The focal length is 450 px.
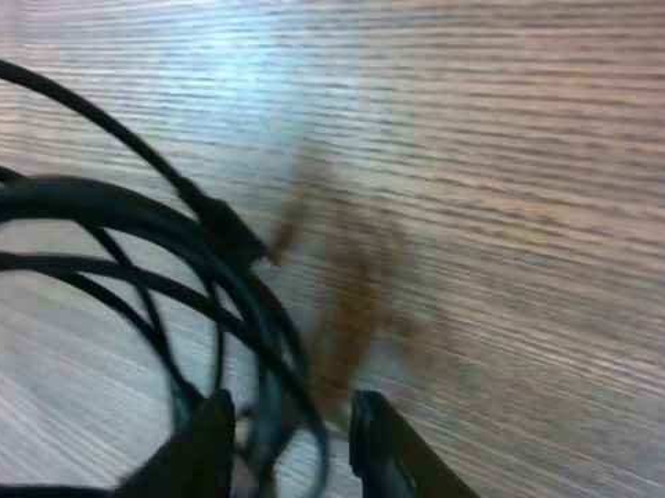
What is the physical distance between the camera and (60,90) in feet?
0.602

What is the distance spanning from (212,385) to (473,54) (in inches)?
5.45

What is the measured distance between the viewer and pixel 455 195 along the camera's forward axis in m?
0.123

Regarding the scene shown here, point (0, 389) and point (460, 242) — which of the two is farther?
point (0, 389)

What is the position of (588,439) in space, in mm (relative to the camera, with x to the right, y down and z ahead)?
(64, 48, 117)

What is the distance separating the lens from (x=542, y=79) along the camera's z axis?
11.1 centimetres

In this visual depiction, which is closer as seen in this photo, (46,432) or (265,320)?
(265,320)

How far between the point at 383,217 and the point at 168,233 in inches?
2.36

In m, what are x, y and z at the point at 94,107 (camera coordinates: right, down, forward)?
(-0.097, -0.058, 0.176)

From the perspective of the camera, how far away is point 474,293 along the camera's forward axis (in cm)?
12.4

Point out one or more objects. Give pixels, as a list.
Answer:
- cables [137, 234]

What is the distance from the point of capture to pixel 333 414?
146 mm

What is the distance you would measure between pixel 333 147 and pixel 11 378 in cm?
21.9

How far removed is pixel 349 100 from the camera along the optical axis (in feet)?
0.432

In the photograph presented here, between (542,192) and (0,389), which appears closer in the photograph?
(542,192)

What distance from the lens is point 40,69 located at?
0.616 feet

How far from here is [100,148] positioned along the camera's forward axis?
0.177 m

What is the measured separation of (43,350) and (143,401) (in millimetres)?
70
